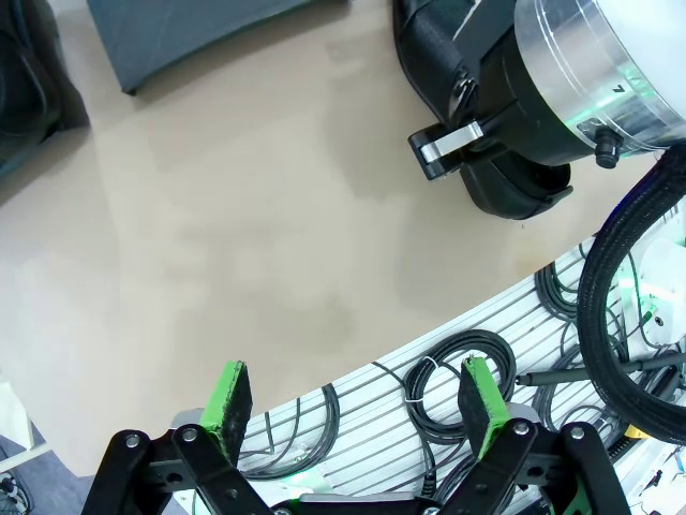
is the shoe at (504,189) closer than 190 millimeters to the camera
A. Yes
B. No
B.
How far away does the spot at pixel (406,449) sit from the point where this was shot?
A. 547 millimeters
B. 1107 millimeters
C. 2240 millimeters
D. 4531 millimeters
A.
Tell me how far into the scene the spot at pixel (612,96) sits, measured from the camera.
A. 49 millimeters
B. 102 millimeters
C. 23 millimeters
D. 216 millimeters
B.
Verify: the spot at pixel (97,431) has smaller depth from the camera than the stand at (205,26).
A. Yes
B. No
B.
